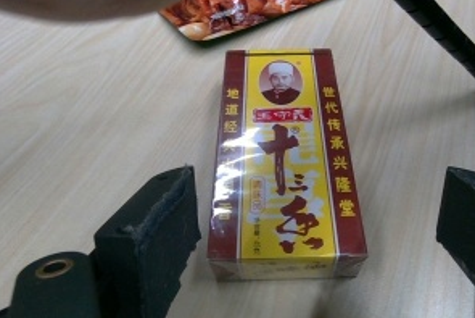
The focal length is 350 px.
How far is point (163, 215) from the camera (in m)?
0.075
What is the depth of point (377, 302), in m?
0.141
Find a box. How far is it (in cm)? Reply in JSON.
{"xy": [287, 230], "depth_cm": 13.1}
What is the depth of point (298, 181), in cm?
14.3
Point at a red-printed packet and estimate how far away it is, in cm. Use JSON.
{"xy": [237, 4], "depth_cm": 24.5}
